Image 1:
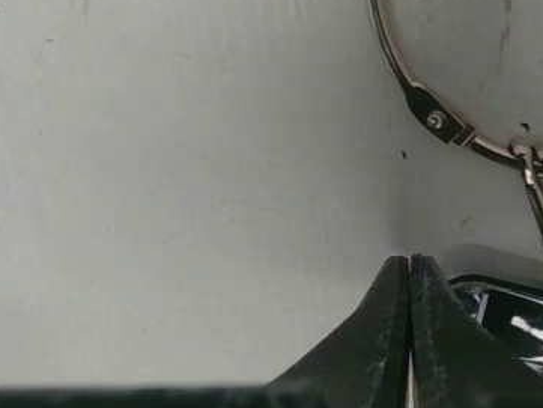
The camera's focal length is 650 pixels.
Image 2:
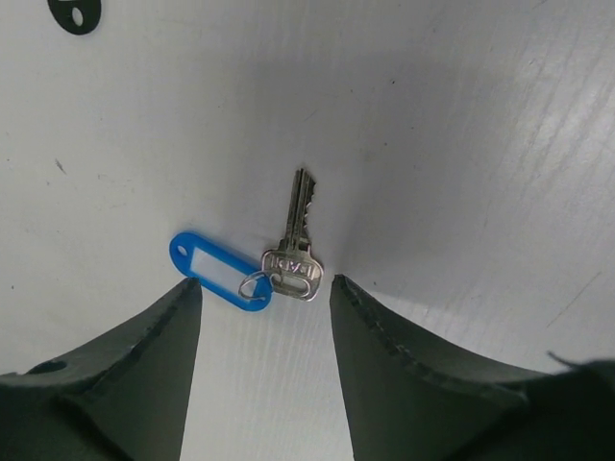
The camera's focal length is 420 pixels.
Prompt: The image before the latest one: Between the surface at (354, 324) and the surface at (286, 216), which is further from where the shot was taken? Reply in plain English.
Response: I'd go with the surface at (286, 216).

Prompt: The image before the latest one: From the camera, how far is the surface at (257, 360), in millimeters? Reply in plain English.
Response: Its depth is about 188 mm.

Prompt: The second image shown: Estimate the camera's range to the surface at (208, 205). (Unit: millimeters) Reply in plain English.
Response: The camera is 161 mm from the surface at (208, 205).

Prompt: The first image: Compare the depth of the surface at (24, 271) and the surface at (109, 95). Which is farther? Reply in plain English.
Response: That's the surface at (24, 271).

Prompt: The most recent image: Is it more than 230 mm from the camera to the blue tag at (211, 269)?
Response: No.

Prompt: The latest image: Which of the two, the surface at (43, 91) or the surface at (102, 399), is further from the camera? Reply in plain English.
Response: The surface at (43, 91) sits farther back.

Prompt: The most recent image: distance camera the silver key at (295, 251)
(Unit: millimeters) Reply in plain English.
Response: I'd estimate 157 mm.

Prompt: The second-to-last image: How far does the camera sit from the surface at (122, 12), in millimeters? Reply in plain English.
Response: The surface at (122, 12) sits about 160 mm away.

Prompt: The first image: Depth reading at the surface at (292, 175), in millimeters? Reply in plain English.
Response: Estimated at 159 mm.

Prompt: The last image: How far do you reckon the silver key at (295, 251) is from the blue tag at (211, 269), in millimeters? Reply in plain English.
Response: I get 39 mm.

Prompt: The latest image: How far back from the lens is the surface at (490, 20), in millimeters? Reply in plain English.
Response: Its depth is about 113 mm.

